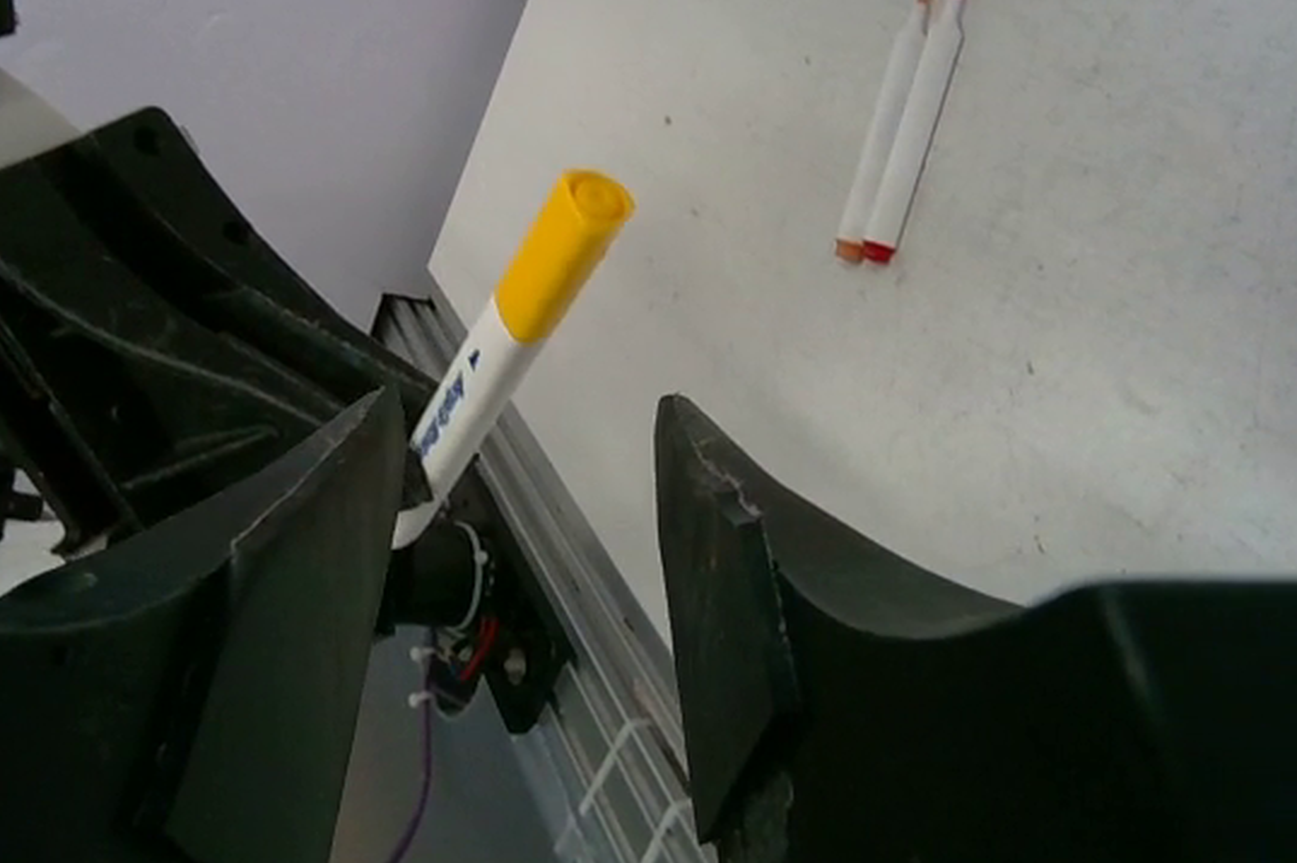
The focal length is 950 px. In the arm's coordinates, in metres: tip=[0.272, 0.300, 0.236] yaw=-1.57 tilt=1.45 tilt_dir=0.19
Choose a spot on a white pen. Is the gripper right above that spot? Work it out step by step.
White pen: pixel (912, 34)
Where the gripper would land: (1221, 568)
Gap right in the image ~ -0.047 m
Gap up in the image ~ 0.214 m
Image right, in the arm's axes = (cos(yaw), sin(yaw)) = (cos(-1.57), sin(-1.57)) = (0.001, -1.000)
Image up, in the arm's axes = (-sin(yaw), cos(yaw)) = (1.000, 0.001)
Move = gap right * image right + gap up * image up = -0.047 * (0.001, -1.000) + 0.214 * (1.000, 0.001) = (0.214, 0.047) m
Goal = tip + move = (0.272, 0.300) + (0.214, 0.047) = (0.486, 0.347) m
Distance to move = sqrt(0.214**2 + 0.047**2) = 0.219 m
Lined up (within 0.02 m)? 0.219 >= 0.02, so no
